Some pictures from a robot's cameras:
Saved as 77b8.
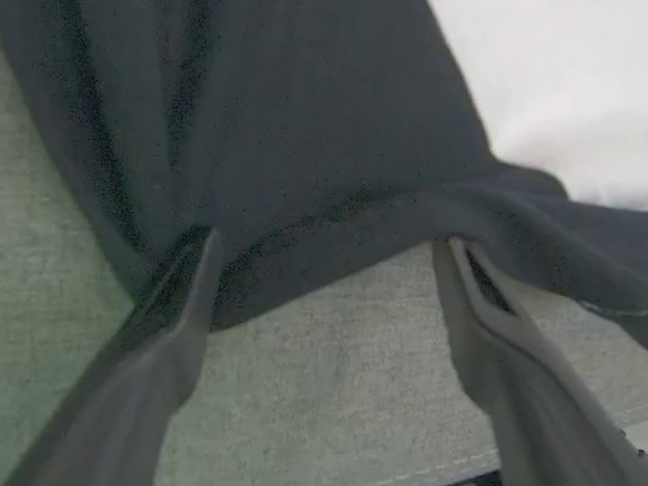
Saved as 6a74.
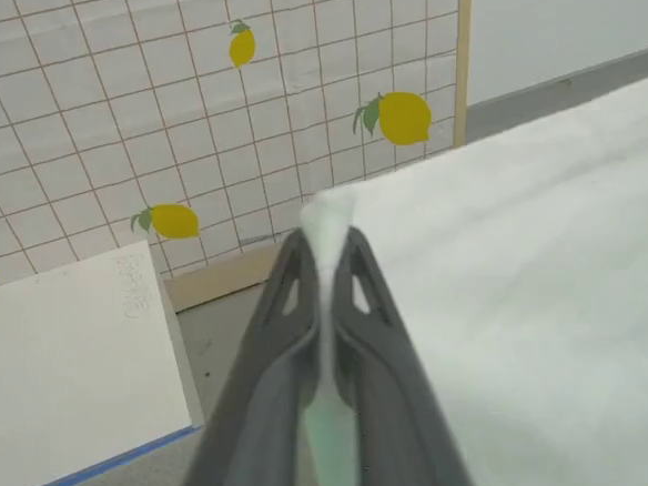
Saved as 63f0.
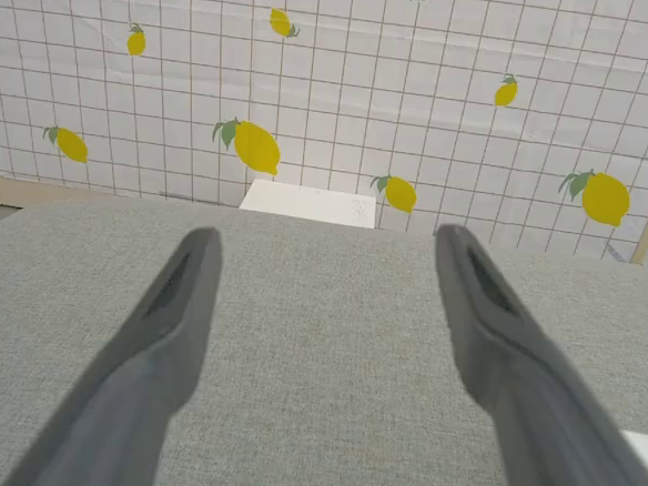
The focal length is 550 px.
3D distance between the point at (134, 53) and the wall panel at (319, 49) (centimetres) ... 31
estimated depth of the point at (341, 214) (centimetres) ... 91
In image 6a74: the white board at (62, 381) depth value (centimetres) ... 54
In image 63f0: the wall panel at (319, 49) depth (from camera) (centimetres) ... 85
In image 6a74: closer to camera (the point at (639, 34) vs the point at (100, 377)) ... point at (100, 377)
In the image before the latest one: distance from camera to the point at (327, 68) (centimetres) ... 66
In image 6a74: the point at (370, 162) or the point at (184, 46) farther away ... point at (370, 162)
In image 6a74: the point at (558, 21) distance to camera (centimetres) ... 100
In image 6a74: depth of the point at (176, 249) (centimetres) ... 73
